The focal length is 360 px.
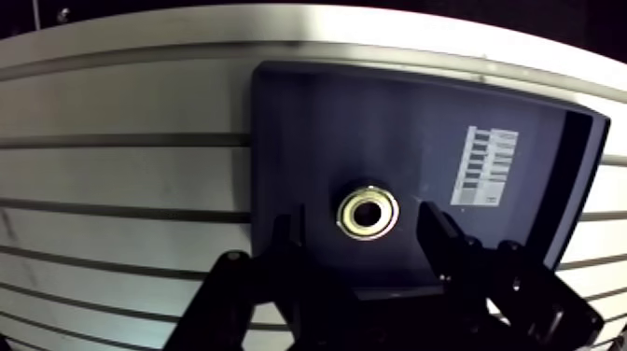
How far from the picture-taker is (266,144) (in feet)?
0.579

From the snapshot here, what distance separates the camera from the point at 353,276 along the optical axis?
8.72 inches

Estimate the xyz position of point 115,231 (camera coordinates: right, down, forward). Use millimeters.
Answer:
(-128, 36, 223)

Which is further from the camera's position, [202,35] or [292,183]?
[292,183]

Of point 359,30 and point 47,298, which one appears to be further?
point 47,298

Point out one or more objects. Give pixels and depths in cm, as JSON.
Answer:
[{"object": "tray", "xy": [308, 121], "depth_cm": 18.4}, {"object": "bearing", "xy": [367, 212], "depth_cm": 20.2}]

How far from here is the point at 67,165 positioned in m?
0.202

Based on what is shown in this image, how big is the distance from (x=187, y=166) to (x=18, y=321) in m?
0.307

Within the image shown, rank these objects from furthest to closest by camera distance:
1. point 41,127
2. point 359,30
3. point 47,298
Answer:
point 47,298 → point 41,127 → point 359,30

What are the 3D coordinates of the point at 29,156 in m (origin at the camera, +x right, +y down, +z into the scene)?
(-0.190, -0.016, 0.199)

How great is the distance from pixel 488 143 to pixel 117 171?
0.738 ft

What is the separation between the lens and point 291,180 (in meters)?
0.198

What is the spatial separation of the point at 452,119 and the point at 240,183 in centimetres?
12.6

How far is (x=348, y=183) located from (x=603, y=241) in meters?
0.249

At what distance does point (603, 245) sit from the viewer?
0.230 m

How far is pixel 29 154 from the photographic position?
0.198 metres

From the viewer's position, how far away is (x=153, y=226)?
221 millimetres

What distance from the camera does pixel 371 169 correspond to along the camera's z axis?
0.195 metres
